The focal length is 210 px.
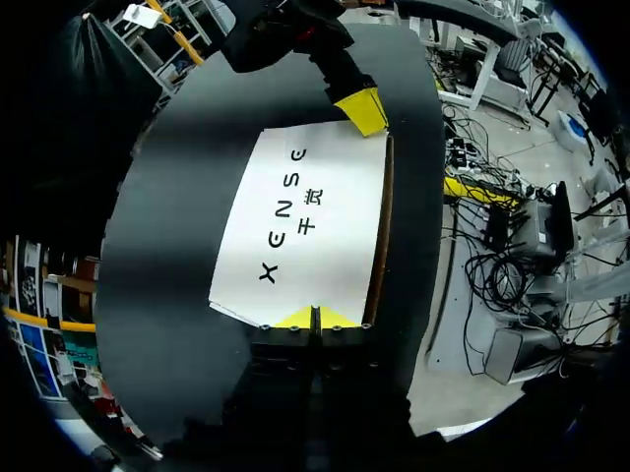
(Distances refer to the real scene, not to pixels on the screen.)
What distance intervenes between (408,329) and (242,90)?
0.45 m

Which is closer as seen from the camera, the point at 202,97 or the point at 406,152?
the point at 406,152

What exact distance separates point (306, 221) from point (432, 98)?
0.875 ft

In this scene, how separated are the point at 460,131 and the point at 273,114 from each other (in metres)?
1.30

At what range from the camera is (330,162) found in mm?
153

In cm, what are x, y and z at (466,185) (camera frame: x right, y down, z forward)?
(78.8, -24.2, 87.3)

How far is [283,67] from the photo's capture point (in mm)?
310

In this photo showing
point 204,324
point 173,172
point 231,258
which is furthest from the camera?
point 173,172

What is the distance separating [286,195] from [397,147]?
0.14 meters

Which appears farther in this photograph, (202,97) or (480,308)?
(480,308)

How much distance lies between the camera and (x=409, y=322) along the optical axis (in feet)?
0.54

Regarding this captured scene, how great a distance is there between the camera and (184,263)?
236 millimetres

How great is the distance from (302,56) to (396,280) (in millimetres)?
434

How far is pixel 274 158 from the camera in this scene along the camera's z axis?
0.19m

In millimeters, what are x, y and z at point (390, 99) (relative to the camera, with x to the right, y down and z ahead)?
(102, -182, 234)

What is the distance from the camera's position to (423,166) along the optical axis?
0.660ft

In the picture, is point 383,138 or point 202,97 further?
point 202,97

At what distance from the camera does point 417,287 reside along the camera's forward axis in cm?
17.3

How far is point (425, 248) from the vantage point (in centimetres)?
18.0

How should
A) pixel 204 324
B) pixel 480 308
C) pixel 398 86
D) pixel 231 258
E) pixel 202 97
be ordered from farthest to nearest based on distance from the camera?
pixel 480 308, pixel 202 97, pixel 398 86, pixel 204 324, pixel 231 258

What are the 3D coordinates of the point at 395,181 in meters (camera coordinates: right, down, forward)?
(0.082, -0.052, 0.203)

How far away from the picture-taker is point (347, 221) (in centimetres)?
13.4

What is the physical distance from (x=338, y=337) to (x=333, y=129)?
6.22 inches
